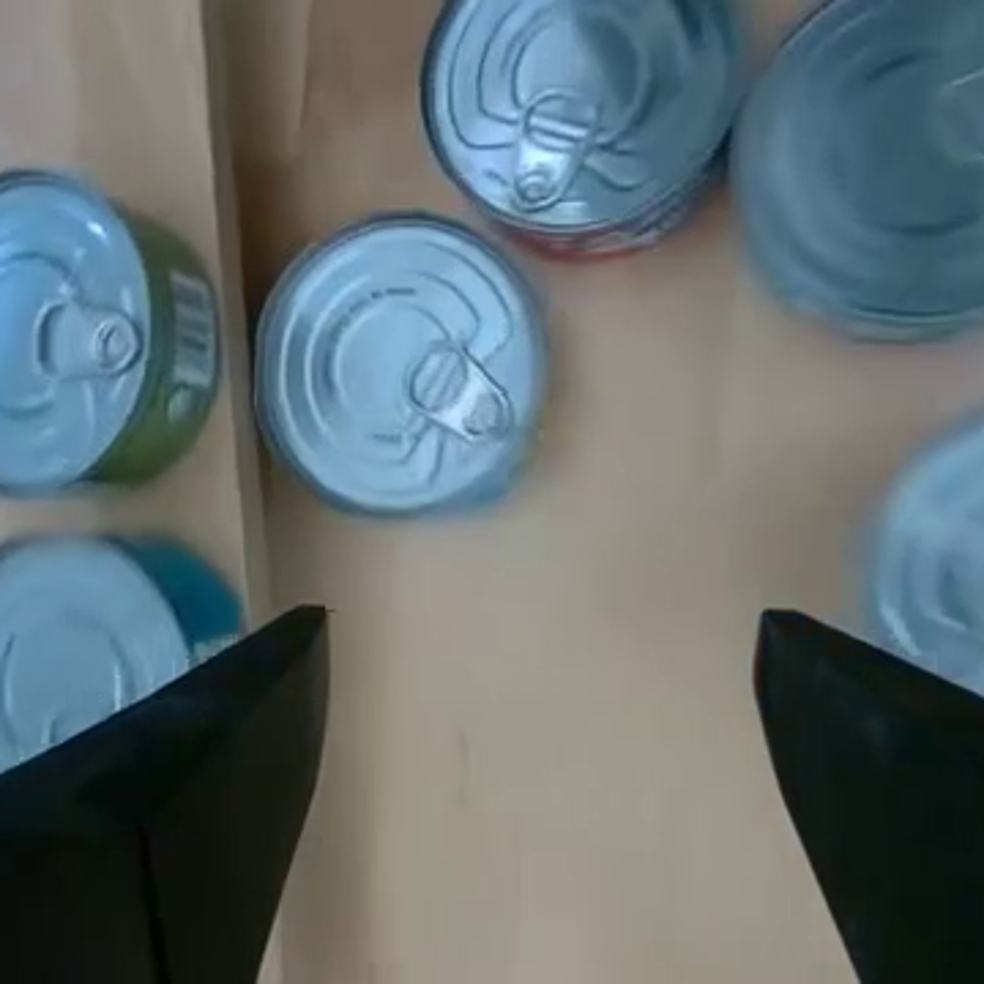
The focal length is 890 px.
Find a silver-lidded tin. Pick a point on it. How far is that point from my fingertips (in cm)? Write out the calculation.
Where the fingertips would meet: pixel (546, 654), depth ≈ 11.0 cm
Silver-lidded tin: pixel (397, 337), depth ≈ 24.8 cm
Forward = object depth − fingertip depth = 24.8 − 11.0 = 13.8 cm
Right of the fingertips ≈ -2.9 cm
Down from the fingertips ≈ -6.4 cm
Straight-line distance = √(forward² + right² + down²) = √(13.8² + (-2.9)² + (-6.4)²) = 15.5 cm
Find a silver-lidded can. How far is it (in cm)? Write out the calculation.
Position in the image: (580, 91)
Edges: (427, 128), (728, 128)
Apparent span = 728 − 427 = 301 px
Actual span ≈ 7.6 cm
Depth = focal length × actual span / apparent span = 890 × 7.6 / 301 = 22.5 cm
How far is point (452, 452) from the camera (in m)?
0.243
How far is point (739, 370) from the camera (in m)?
0.247
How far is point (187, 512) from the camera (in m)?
0.251
